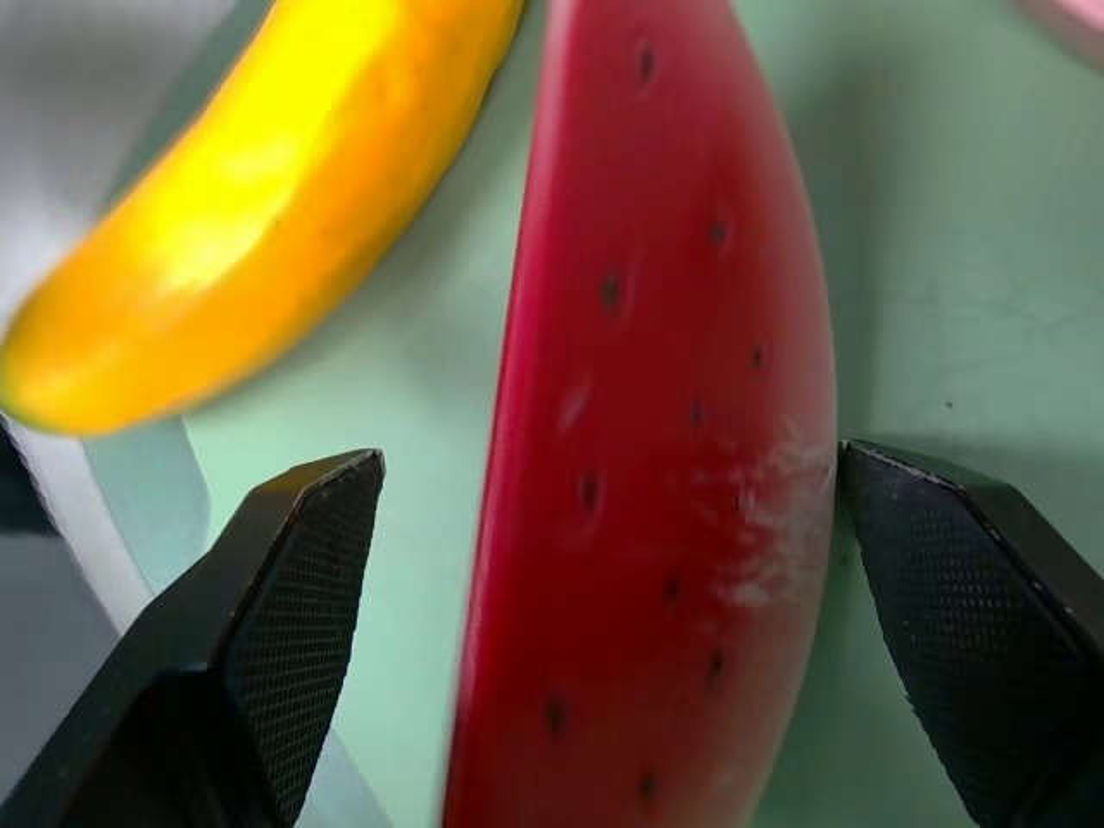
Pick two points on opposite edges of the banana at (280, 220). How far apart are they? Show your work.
True size ≈ 3.9 cm
Edges: (180, 137), (357, 283)
Size in the image = √((357 − 180)² + (283 − 137)²) = 229 px
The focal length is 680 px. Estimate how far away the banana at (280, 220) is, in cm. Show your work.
Depth = focal length × true size ÷ size in the image = 680 × 3.9 ÷ 229 = 11.6 cm
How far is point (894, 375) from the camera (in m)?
0.099
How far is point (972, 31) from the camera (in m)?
0.099
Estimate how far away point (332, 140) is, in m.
0.110
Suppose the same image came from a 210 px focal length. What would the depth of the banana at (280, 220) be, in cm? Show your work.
Depth = focal length × true size ÷ size in the image = 210 × 3.9 ÷ 229 = 3.6 cm
